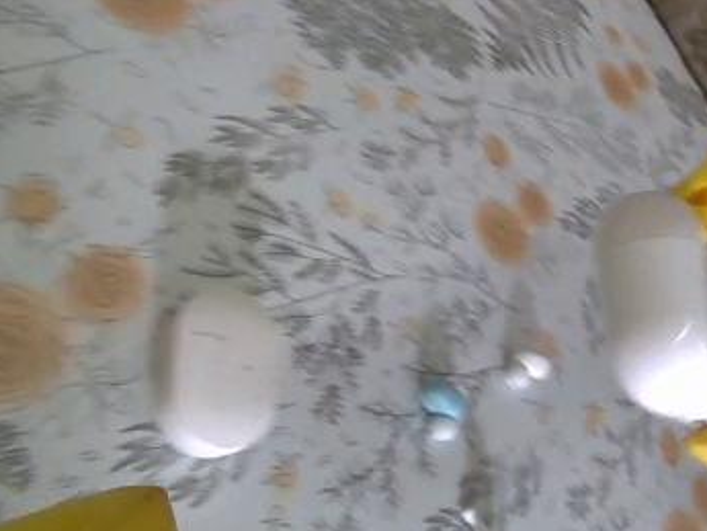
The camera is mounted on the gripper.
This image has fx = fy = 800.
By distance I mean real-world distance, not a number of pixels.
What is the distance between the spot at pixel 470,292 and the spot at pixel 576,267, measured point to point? 9.5 centimeters
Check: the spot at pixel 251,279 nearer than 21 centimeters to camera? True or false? false
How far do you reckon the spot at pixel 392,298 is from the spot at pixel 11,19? 19.6 centimeters
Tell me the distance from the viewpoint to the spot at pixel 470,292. 41.1 centimeters
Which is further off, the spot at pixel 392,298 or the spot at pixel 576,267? the spot at pixel 576,267
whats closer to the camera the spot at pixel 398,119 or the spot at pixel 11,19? the spot at pixel 11,19
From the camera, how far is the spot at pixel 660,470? 44.3 centimeters
